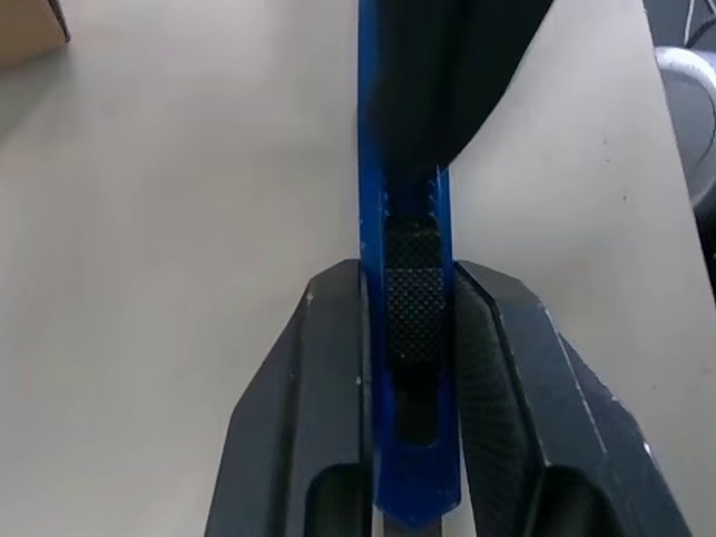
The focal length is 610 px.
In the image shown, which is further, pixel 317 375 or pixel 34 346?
pixel 34 346

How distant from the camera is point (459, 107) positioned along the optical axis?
0.091 m

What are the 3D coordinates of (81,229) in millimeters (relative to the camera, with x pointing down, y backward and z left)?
(-7, -105, 48)

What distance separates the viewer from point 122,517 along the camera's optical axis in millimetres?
94

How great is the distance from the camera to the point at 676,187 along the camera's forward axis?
0.371 ft

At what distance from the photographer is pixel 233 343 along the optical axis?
0.326 feet

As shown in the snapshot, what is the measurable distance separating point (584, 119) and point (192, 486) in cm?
9.4

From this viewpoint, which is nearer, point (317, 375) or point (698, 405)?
point (317, 375)

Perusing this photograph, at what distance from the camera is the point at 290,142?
0.109 meters

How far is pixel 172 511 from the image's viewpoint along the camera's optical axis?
0.308 ft

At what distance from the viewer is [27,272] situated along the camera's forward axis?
0.103m

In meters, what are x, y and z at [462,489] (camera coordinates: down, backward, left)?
(0.034, -0.095, -0.016)

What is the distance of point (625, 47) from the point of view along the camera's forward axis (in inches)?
4.74

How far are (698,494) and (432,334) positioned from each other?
0.051 metres

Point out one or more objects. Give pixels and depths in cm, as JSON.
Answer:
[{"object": "blue cutter", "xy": [405, 255], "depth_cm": 9.5}]

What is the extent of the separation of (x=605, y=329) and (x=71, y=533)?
9.1 centimetres
